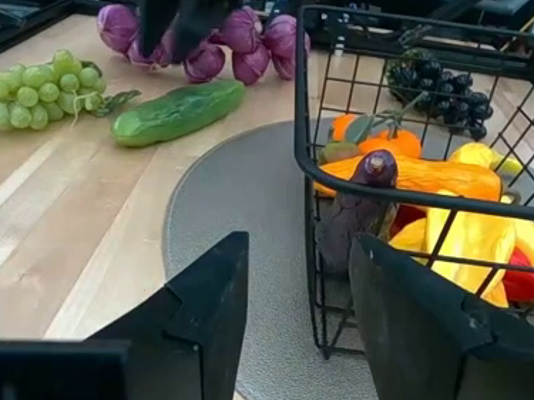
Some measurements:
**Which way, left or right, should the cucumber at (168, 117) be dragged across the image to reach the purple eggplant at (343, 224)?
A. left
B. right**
B

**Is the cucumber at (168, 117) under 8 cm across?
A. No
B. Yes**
B

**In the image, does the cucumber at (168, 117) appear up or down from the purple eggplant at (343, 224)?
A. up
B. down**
A

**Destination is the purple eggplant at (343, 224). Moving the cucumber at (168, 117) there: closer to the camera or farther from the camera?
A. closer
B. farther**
A

